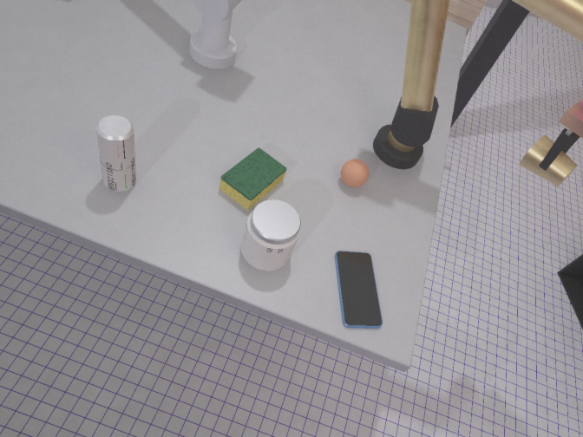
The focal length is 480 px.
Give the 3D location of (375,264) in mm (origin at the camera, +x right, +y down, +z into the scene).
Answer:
(155, 84, 875)

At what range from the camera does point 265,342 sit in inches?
57.11

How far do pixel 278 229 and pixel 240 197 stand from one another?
145mm

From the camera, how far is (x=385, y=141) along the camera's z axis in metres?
1.02

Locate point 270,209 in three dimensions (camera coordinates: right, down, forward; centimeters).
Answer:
(-3.4, -1.5, 76.9)

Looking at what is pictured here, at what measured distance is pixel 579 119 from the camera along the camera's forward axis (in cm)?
80.4

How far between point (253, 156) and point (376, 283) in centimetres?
32.9

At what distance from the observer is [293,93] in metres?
1.10

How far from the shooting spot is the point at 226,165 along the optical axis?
0.93 metres

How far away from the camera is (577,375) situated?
1622 millimetres

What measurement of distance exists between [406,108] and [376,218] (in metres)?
0.23

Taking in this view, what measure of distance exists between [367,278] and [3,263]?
110.9 centimetres

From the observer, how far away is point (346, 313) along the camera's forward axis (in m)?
0.79

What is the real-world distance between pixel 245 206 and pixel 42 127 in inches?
15.11

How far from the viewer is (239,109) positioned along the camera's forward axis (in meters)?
1.02

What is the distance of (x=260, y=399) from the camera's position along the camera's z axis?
1.35m

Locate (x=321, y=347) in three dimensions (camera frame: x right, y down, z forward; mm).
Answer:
(93, 400, 1479)

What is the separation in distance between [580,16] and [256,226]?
1.966 feet
